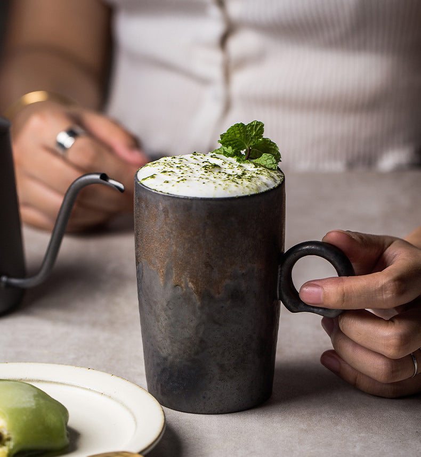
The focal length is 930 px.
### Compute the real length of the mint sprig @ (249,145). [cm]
Roughly 3.4 centimetres.

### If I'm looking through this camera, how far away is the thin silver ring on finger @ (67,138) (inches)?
Roughly 29.6 inches.

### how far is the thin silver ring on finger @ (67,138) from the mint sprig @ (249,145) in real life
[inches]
Roughly 11.4 inches.

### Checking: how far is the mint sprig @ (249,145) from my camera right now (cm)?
Roughly 50.0 centimetres.

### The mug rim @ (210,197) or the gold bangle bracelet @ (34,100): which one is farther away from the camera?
The gold bangle bracelet.

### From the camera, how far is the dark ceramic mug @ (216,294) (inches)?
Roughly 18.1 inches.

